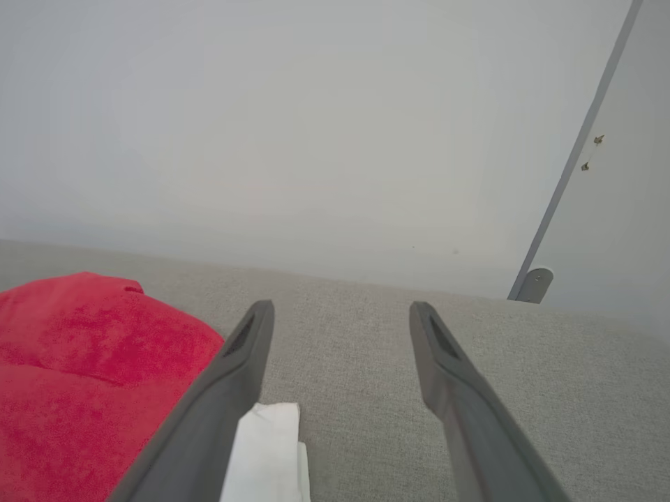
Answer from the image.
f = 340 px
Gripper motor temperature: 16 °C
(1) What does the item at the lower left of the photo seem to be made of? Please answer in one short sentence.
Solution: It seems to be made of a soft, plush fabric.
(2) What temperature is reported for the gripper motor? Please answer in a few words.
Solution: 16 °C
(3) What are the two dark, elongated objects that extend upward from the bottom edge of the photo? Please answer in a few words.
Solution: The gripper's fingers
(4) What's the as-the-crow-flies distance from pixel (103, 199) to the spot at (239, 104), in m?
Solution: Around 0.301 meters
(5) Would you say pixel (659, 380) or the spot at (239, 104) is farther from the camera?
Solution: The spot at (239, 104)
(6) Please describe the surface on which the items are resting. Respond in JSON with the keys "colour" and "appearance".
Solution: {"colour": "grey", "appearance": "woven fabric"}
